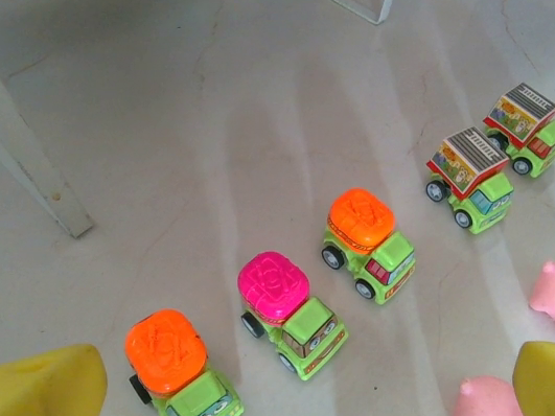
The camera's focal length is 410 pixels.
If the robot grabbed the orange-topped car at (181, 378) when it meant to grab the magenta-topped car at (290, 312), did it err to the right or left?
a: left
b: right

a

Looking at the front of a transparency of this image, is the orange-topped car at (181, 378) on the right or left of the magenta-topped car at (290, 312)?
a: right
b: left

b

